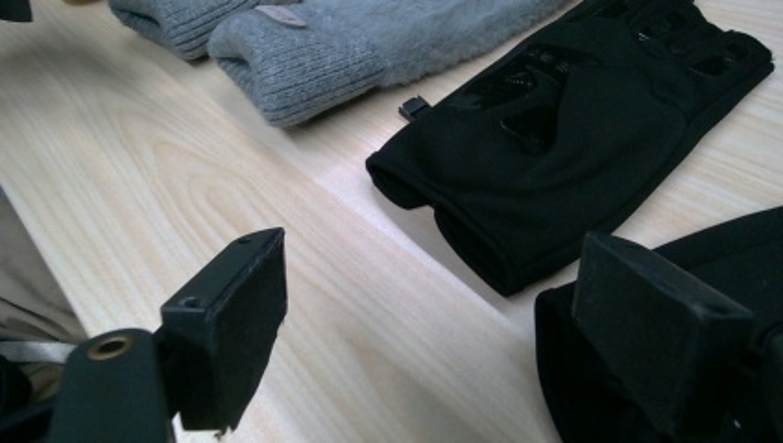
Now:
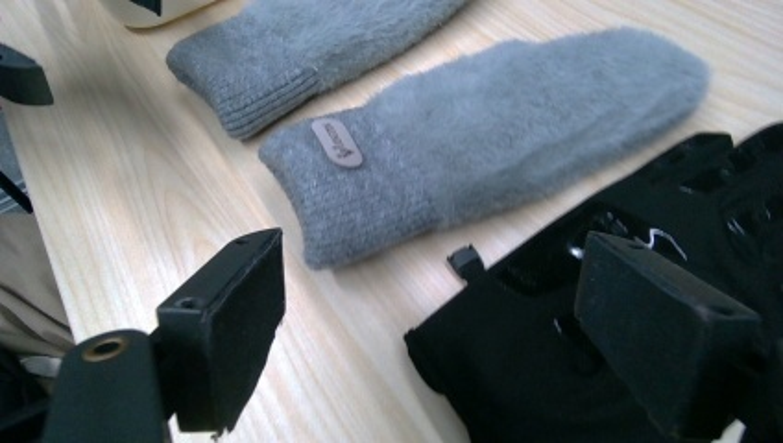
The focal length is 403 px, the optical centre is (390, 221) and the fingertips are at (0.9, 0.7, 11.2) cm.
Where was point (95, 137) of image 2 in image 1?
[44, 87]
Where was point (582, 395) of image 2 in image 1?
[535, 168]
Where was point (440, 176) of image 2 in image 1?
[379, 28]
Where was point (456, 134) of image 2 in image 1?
out of view
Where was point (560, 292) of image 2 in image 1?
[504, 106]
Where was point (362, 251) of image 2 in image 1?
[316, 98]
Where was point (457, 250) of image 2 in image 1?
[406, 101]
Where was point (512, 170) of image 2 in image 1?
[443, 17]
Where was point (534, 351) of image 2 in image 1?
[487, 145]
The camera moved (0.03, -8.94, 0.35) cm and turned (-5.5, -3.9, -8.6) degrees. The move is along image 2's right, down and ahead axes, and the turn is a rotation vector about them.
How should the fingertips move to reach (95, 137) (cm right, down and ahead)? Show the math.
Same point in image 1: (44, 87)
Lens distortion: small
Without the rotation = (44, 87) rotated by (5.5, 3.9, 8.6) degrees = (102, 3)
Shift in y = 3 - 137 = -134 px
Pixels from centre = 3 - 221 = -218 px
Depth = (focal length * move down - pixels from centre * move ahead) / shift = (403 * (-8.94) - (-218) * 0.35) / (-134) = (-3602.82 - (-76.3)) / (-134) = -3526.52 / (-134) = 26.3 cm
Right of the camera: about -19.5 cm
Down from the camera: about -5.5 cm
Offset = (right, down, depth) - fingertips = (-19.5, -5.5, 26.3) - (0.9, 0.7, 11.2) = (-20.4, -6.2, 15.1) cm
Would the fingertips close on that exact spot? no
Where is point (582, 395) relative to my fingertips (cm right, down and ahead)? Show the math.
Same point in image 1: (535, 168)
Lens distortion: small
Without the rotation = (535, 168) rotated by (5.5, 3.9, 8.6) degrees = (579, 152)
Shift in y = 152 - 395 = -243 px
Pixels from centre = 152 - 221 = -69 px
Depth = (focal length * move down - pixels from centre * move ahead) / shift = (403 * (-8.94) - (-69) * 0.35) / (-243) = (-3602.82 - (-24.15)) / (-243) = -3578.67 / (-243) = 14.7 cm
Right of the camera = (x - centre x) * depth / focal length = (582 - 390) * 14.7 / 403 = 7.0 cm
Down from the camera = (y - centre y) * depth / focal length = (395 - 221) * 14.7 / 403 = 6.3 cm
Offset = (right, down, depth) - fingertips = (7.0, 6.3, 14.7) - (0.9, 0.7, 11.2) = (6.1, 5.6, 3.5) cm
Would the fingertips close on that exact spot? no
